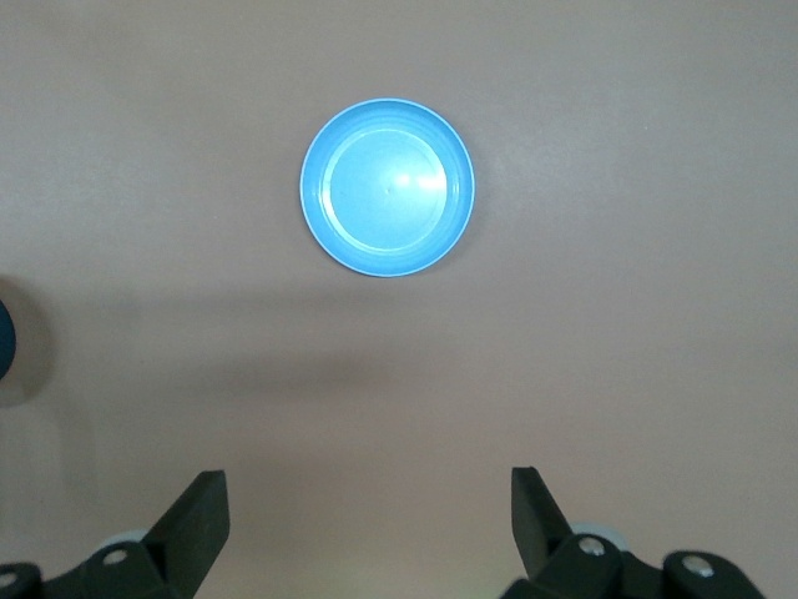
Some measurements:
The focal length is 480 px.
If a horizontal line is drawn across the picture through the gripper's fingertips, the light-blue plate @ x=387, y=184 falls above it.
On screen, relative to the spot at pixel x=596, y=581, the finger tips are higher.
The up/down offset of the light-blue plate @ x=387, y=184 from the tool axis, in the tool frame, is 14.8 centimeters up.
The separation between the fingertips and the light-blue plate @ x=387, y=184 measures 43.8 centimeters.
